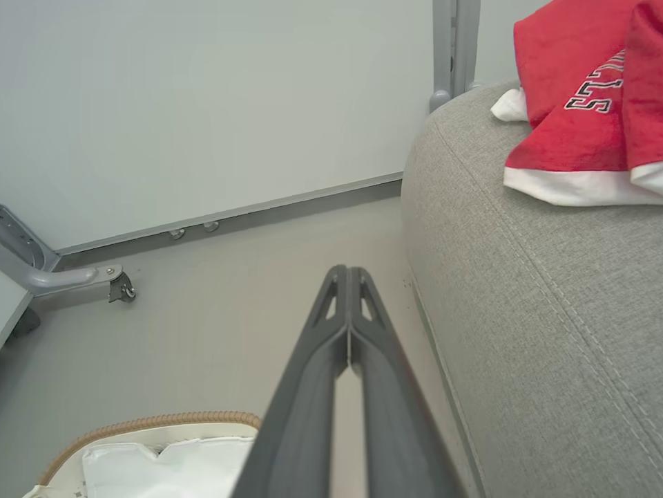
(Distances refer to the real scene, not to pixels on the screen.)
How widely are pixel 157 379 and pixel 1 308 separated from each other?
1.290ft

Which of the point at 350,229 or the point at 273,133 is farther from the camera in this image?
the point at 350,229

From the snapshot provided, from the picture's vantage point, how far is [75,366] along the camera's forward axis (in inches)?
27.38

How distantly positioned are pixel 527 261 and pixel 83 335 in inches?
35.15

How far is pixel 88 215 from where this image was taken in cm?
81.3

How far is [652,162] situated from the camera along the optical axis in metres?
0.17

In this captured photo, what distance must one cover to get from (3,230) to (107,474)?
70.0cm

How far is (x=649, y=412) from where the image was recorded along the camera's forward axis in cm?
14.5

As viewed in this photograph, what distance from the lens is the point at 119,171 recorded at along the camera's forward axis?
2.439 feet

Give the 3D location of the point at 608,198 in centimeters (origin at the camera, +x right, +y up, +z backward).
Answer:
(17.2, 3.1, -20.7)

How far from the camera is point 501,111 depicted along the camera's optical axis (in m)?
0.31

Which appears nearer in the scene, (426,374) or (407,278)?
(426,374)

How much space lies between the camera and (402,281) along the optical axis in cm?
65.9

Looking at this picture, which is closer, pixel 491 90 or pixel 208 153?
pixel 491 90

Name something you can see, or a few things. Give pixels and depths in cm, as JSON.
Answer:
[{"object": "clothing", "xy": [626, 104], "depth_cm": 18.9}, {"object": "seat", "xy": [584, 333], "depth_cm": 18.1}]

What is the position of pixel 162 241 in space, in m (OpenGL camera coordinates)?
(-0.466, 0.020, -0.952)

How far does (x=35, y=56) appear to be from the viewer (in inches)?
22.99

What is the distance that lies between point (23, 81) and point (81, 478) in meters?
0.66
